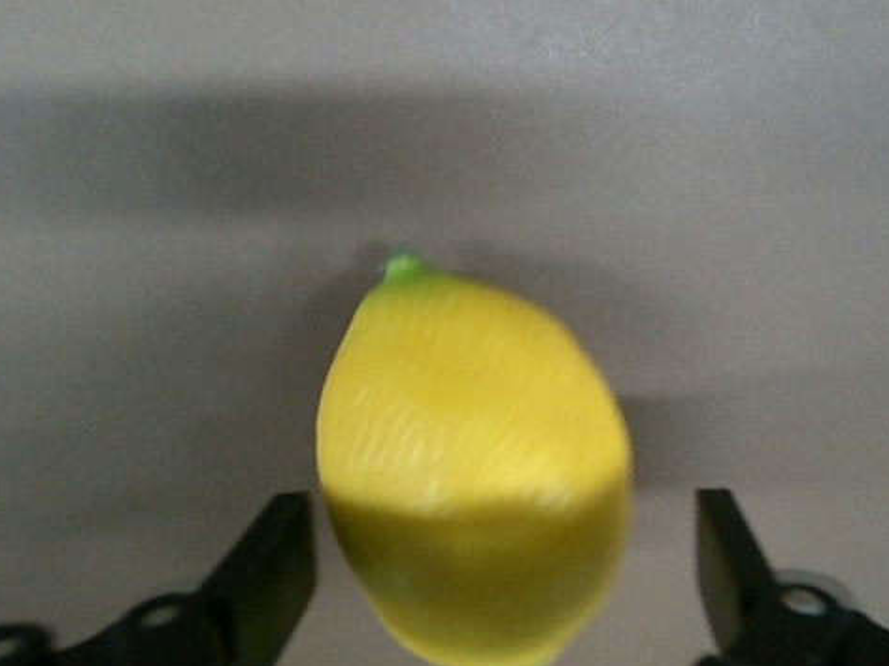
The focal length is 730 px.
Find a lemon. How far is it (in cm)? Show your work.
Location: (476, 465)
Endpoints: (405, 646), (536, 307)
Size in pixels = sqrt((536 - 405)^2 + (646 - 307)^2) = 363 px
Actual size ≈ 6.9 cm
Depth = focal length * actual size / size in pixels = 730 * 6.9 / 363 = 13.9 cm
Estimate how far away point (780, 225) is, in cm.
18.3
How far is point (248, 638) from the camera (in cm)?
11.8
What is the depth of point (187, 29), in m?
0.160
